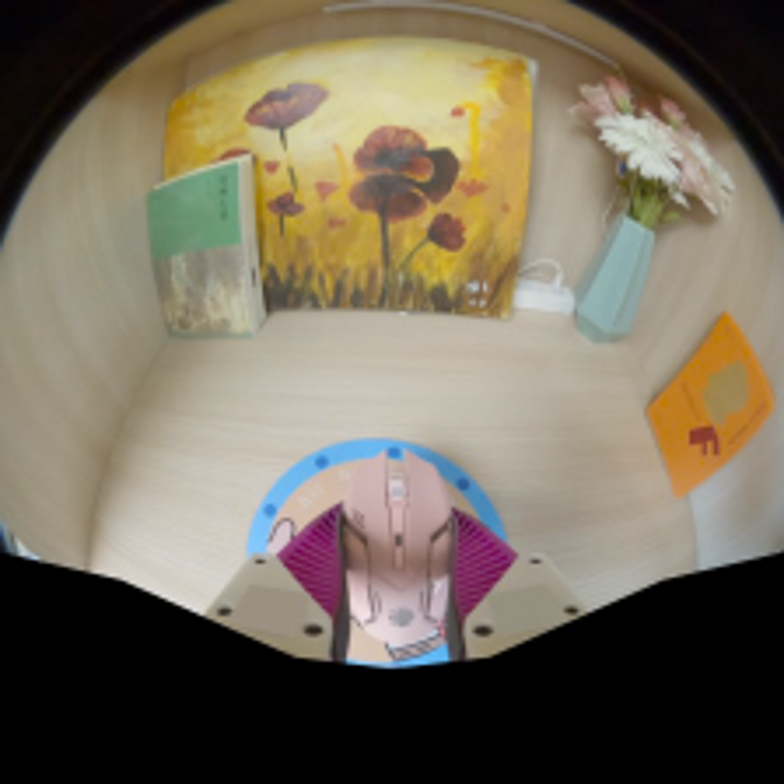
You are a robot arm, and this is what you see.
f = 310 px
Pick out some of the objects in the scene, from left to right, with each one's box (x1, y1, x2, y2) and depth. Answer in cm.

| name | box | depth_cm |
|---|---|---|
| green book | [147, 154, 266, 336] | 27.8 |
| round blue mouse pad | [248, 438, 508, 668] | 25.4 |
| white power strip | [514, 259, 574, 315] | 41.4 |
| light blue vase | [574, 214, 654, 343] | 32.1 |

